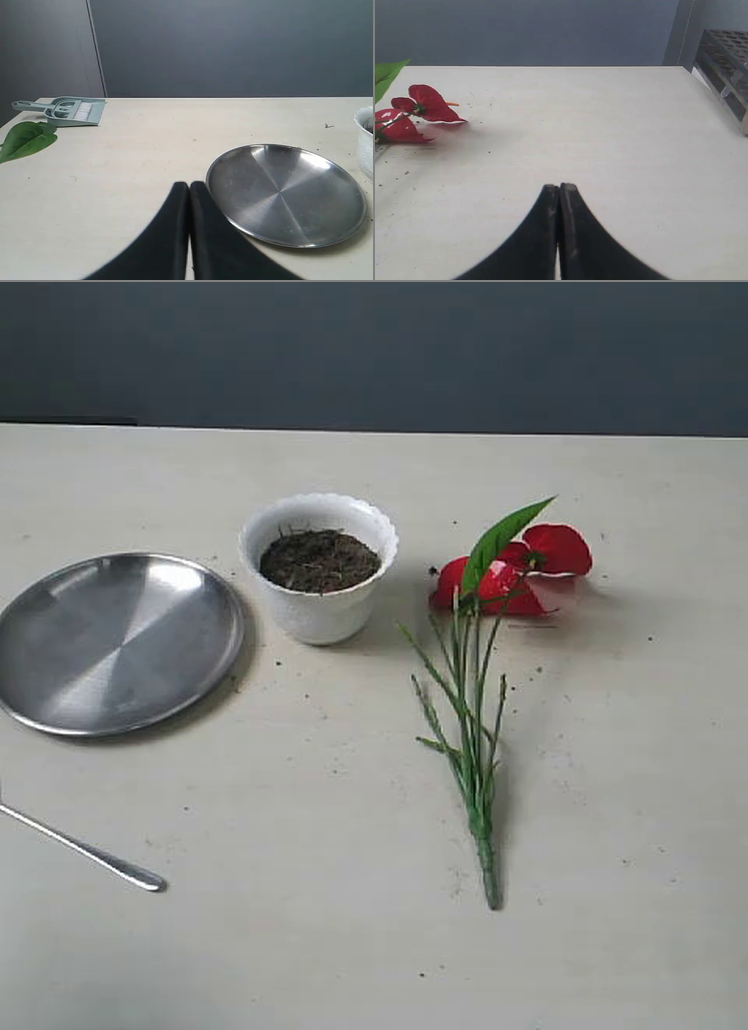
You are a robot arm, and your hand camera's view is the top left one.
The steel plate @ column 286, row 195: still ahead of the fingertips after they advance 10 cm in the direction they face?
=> Yes.
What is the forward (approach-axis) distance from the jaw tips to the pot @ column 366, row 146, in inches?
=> Approx. 10 in.
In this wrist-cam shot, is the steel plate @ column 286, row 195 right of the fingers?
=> Yes.
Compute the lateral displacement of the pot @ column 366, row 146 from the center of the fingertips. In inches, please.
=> Right 10 in.
